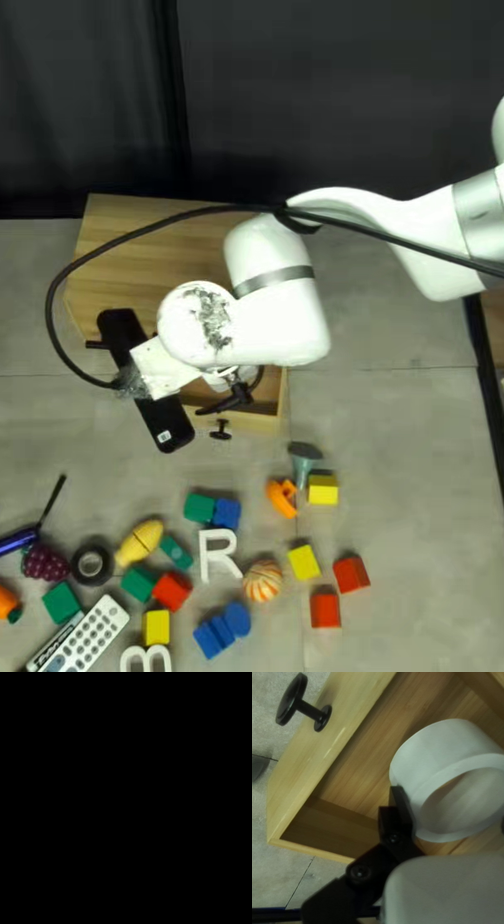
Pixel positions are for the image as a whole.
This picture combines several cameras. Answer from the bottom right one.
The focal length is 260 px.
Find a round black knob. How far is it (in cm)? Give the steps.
Location: (292, 701)
Edges: (283, 695), (329, 718)
Apparent span = √((329 − 283)² + (718 − 695)²) = 51 px
True span ≈ 2.7 cm
Distance = focal length × true span / apparent span = 260 × 2.7 / 51 = 13.8 cm
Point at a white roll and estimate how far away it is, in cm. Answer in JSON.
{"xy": [435, 766], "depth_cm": 13.3}
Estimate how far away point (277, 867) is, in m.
0.414
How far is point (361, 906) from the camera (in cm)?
10.0
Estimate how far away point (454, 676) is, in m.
0.191
